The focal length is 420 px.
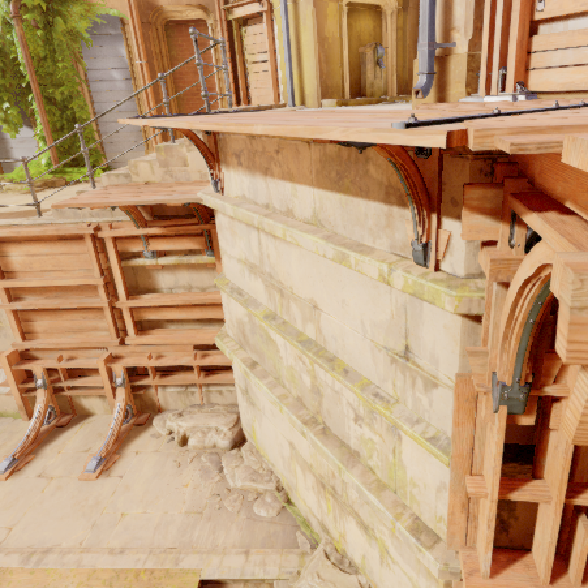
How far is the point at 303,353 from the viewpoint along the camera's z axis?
4440 mm

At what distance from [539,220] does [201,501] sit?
6252mm

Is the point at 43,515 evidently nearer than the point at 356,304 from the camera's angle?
No

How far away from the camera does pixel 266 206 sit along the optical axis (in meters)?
4.34

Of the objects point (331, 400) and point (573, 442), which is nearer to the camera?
point (573, 442)

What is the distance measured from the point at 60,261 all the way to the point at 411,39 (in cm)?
926

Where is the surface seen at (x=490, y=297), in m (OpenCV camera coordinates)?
(1.11, 0.02, 2.26)

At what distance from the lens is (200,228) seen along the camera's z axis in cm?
660

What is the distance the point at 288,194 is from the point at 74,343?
5712 millimetres

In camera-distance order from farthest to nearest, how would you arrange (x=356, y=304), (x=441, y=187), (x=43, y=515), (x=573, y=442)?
(x=43, y=515) → (x=356, y=304) → (x=441, y=187) → (x=573, y=442)

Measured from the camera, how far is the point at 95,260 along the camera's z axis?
7.13 meters

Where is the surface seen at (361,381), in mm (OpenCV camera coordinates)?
(609, 736, 3699)

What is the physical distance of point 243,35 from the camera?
1031 cm

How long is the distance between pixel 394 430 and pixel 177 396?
5356 millimetres

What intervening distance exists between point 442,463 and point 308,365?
1.73 m

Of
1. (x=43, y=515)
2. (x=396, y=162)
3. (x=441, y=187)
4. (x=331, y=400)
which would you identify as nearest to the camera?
(x=396, y=162)

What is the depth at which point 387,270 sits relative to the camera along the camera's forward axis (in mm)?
2749

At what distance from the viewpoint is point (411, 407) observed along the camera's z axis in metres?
3.29

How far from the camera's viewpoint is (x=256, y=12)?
31.1 ft

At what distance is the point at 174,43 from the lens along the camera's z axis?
11.0 m

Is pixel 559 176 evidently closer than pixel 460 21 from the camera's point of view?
Yes

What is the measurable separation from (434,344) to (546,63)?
2.86 m

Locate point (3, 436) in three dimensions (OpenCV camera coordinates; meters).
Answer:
(-4.95, 2.37, 8.18)
